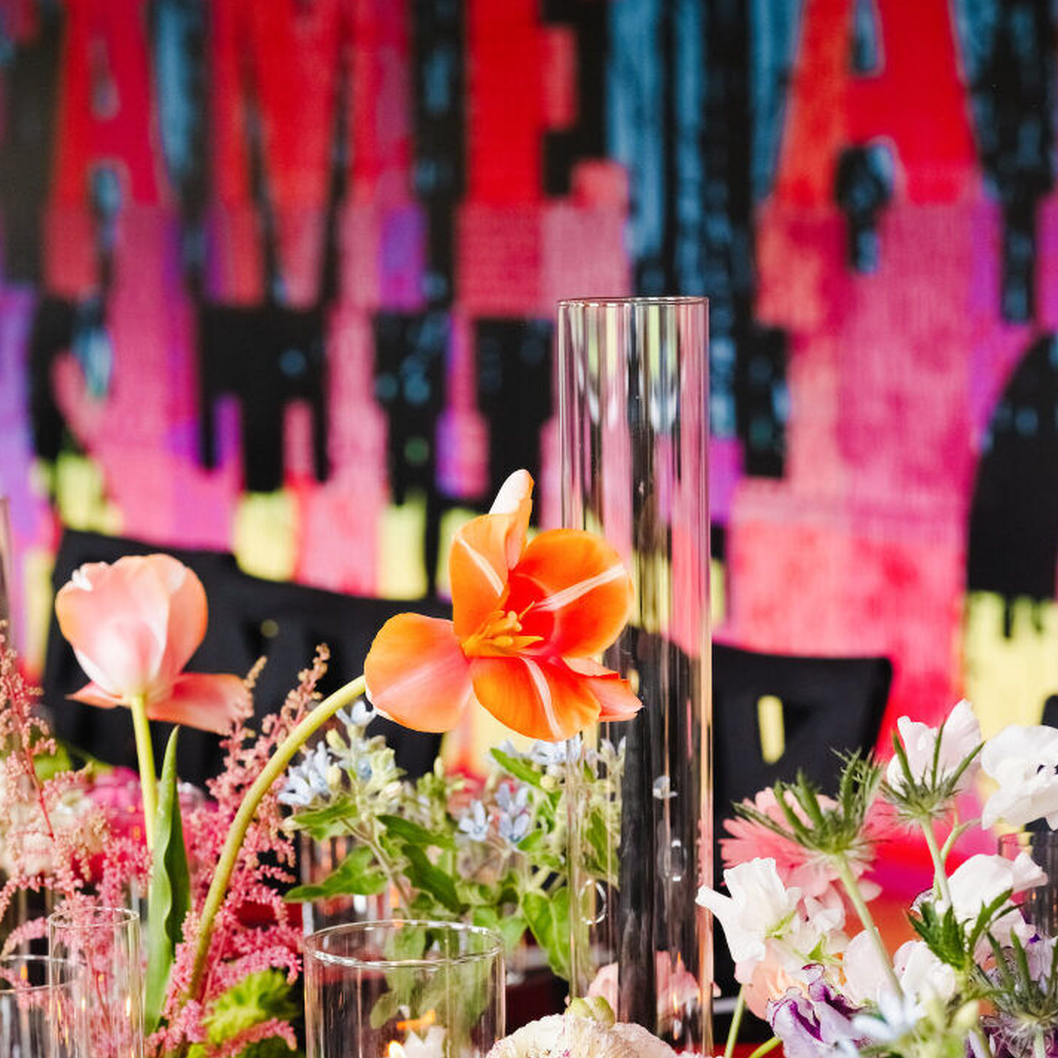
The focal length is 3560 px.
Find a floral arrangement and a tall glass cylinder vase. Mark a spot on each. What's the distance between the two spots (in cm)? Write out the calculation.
Floral arrangement: pixel (238, 813), depth ≈ 158.7 cm
Tall glass cylinder vase: pixel (654, 656), depth ≈ 149.6 cm
Gap across the image ≈ 19.3 cm
Depth gap = 158.7 - 149.6 = 9.1 cm
Distance = √(gap across the image² + depth gap²) = √(19.3² + 9.1²) = 21.3 cm
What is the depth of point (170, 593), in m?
1.636
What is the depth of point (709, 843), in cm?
150.2
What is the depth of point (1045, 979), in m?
1.391
